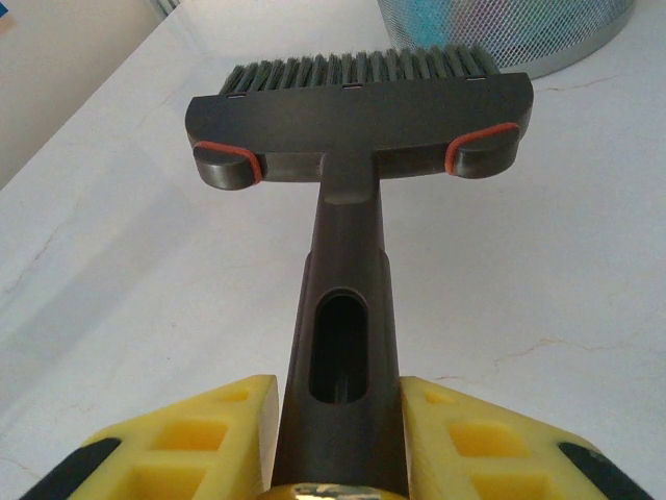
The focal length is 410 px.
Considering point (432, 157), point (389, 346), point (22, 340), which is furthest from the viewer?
point (22, 340)

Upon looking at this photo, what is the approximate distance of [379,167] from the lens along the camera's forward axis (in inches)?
5.79

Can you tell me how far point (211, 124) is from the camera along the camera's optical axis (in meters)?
0.169

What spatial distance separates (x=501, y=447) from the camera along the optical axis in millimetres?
71

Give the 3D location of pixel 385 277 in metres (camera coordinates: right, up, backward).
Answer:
(0.014, -0.007, -0.106)

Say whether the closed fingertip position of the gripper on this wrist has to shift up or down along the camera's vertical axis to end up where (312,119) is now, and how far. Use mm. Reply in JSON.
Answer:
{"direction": "up", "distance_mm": 85}

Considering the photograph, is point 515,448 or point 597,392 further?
point 597,392

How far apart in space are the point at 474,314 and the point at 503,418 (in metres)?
0.183

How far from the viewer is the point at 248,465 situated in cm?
6.6

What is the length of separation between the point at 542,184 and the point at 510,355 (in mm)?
124

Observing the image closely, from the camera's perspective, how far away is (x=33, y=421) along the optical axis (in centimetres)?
32.0

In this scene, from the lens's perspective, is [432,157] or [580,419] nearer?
[432,157]

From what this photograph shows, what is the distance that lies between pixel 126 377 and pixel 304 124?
0.258 m

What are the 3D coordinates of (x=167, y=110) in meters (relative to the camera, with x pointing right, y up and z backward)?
(-0.212, 0.180, -0.527)

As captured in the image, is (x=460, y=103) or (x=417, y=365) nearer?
(x=460, y=103)

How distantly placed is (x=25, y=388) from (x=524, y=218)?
0.417 meters

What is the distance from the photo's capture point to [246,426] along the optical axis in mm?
68

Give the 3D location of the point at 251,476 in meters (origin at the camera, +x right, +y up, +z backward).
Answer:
(-0.013, -0.038, -0.068)

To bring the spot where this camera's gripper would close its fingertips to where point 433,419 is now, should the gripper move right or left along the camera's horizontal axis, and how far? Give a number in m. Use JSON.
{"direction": "right", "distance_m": 0.016}

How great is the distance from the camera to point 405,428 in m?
0.079

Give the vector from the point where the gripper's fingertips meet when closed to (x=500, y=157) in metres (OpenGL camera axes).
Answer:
(0.058, 0.066, -0.048)

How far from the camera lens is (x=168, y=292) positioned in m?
0.347

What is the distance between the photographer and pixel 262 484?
77mm

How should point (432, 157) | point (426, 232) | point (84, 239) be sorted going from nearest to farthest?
point (432, 157) < point (426, 232) < point (84, 239)

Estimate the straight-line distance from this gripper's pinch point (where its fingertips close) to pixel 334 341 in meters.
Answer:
0.013

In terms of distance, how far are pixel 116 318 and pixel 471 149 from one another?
330 mm

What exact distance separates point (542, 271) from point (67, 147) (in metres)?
0.618
